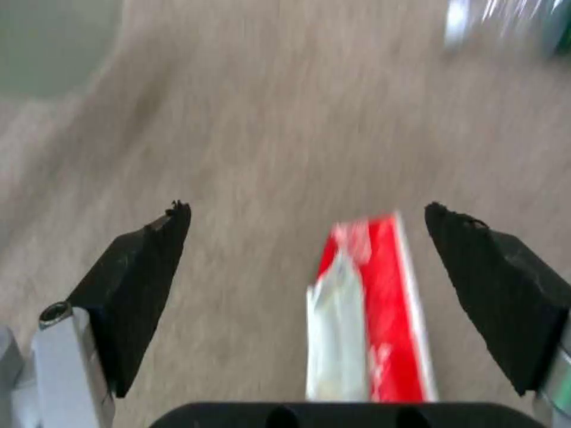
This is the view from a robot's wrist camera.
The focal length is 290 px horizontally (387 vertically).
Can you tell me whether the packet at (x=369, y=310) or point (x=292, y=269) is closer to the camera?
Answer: The packet at (x=369, y=310) is closest.
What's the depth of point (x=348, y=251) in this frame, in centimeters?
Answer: Its depth is about 23 centimeters.
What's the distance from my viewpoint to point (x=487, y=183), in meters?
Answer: Roughly 0.26 meters from the viewpoint.
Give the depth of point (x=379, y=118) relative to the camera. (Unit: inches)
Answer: It's roughly 12 inches from the lens.
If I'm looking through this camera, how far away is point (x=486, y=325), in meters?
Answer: Point (x=486, y=325) sits about 0.09 meters away.
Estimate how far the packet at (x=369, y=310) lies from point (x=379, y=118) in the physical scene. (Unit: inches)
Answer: roughly 6 inches
